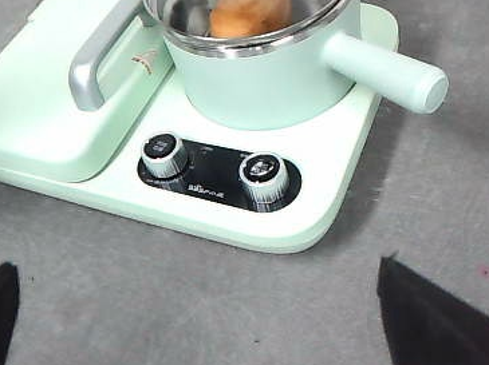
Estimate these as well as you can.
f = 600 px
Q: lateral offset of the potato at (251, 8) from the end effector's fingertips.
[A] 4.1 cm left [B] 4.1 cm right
[B] 4.1 cm right
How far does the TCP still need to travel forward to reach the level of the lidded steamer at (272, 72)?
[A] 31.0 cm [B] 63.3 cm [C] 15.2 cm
[A] 31.0 cm
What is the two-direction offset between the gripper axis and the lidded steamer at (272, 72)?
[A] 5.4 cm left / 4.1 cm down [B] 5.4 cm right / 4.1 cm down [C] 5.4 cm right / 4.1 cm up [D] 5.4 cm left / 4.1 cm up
[B] 5.4 cm right / 4.1 cm down
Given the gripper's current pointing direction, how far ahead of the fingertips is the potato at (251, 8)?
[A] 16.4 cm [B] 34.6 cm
[B] 34.6 cm
